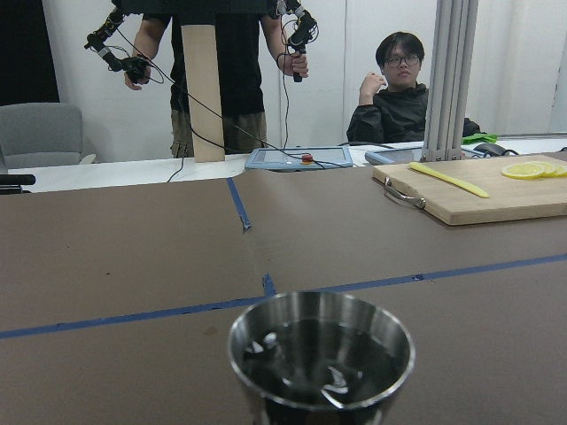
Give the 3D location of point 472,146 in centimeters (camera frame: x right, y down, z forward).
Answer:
(65.3, -23.6, 142.5)

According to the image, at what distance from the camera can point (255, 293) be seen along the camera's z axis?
0.357 meters

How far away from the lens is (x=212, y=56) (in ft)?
3.952

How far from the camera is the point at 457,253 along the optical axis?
16.50 inches

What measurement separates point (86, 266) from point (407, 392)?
1.066 ft

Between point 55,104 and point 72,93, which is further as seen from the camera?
point 72,93

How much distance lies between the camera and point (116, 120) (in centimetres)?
241.5

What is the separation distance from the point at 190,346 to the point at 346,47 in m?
2.601

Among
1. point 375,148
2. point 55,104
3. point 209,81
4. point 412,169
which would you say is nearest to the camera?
point 412,169

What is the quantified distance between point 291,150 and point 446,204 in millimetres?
817

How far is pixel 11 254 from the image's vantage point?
1.455 feet

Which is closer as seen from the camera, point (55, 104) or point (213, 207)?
point (213, 207)

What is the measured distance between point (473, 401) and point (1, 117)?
7.914 ft

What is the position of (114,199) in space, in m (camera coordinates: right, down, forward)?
(-0.254, -0.023, 0.617)

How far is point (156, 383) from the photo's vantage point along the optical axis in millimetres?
258

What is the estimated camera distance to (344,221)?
20.13 inches

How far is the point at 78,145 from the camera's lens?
2.139 meters

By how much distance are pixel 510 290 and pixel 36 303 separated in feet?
1.326

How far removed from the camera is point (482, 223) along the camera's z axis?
1.614ft

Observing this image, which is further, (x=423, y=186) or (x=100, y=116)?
(x=100, y=116)

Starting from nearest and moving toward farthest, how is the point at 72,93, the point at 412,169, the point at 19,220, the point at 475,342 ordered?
the point at 475,342, the point at 19,220, the point at 412,169, the point at 72,93

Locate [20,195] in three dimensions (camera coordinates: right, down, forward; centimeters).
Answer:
(-41.6, -3.1, 64.9)

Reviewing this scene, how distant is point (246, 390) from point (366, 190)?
47.9 cm
